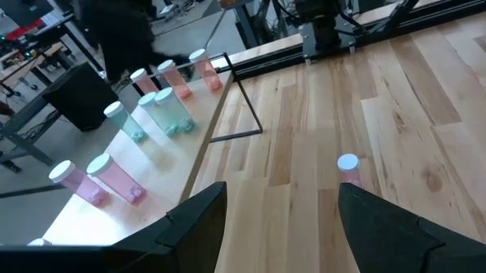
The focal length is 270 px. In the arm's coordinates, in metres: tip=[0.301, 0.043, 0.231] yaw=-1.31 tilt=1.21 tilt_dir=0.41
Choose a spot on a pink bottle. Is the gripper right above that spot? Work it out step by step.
Pink bottle: pixel (66, 175)
Spot straight below the gripper: below the image
Error right in the image ~ -0.270 m
Error up in the image ~ 0.134 m
Image right, in the arm's axes = (cos(yaw), sin(yaw)) = (cos(-1.31), sin(-1.31)) = (0.258, -0.966)
Image up, in the arm's axes = (-sin(yaw), cos(yaw)) = (0.966, 0.258)
Move = error right * image right + error up * image up = -0.270 * (0.258, -0.966) + 0.134 * (0.966, 0.258) = (0.060, 0.295) m
Target = tip + move = (0.301, 0.043) + (0.060, 0.295) = (0.361, 0.338) m
Length of the move = sqrt(0.060**2 + 0.295**2) = 0.301 m
Lined up (within 0.02 m)? 0.301 >= 0.02, so no
